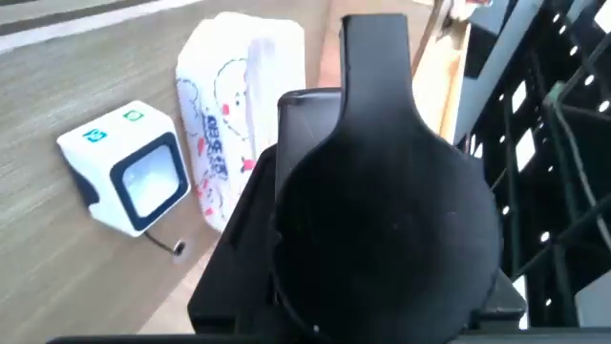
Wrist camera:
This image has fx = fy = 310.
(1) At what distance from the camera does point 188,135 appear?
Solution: 46.6 centimeters
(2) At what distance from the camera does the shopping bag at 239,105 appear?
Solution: 38.8 centimeters
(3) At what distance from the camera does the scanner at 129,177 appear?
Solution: 31.6 centimeters
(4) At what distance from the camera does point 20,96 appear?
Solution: 25.3 centimeters
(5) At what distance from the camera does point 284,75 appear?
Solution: 50.2 centimeters
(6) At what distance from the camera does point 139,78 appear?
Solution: 34.9 centimeters
